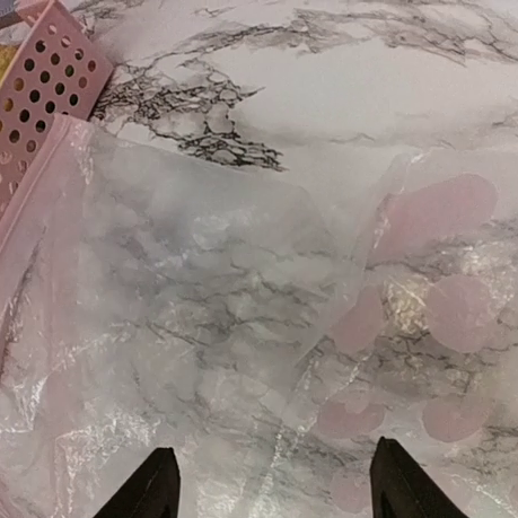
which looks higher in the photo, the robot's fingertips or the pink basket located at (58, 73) The pink basket located at (58, 73).
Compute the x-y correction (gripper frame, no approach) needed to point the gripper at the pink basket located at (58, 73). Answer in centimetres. Left: 14.3 centimetres / up: 10.9 centimetres.
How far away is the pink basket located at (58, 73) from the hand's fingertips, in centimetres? Approx. 26.1 centimetres.
